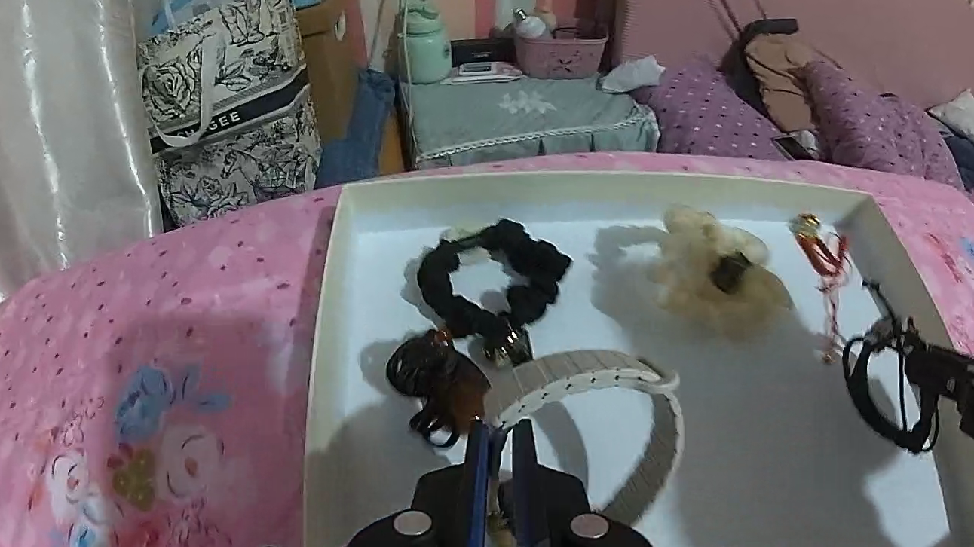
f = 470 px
Taking min over x of the image's centre point and the shallow white tray at x=869, y=529, which would be picked, the object or the centre?
(a) the centre
(b) the object
a
When painting this scene from back to front, would the black scrunchie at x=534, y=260 be painted after the watch?
(a) yes
(b) no
b
To reach the shallow white tray at x=869, y=529 from the image centre, should the gripper move away from or towards the image's right edge?
(a) towards
(b) away from
a
If the photo were flipped upside down, which of the watch or the black scrunchie would end up nearer the bottom edge?
(a) the black scrunchie
(b) the watch
a
Of the black scrunchie and the watch, is the watch the one that isn't nearer the camera?
(a) no
(b) yes
a
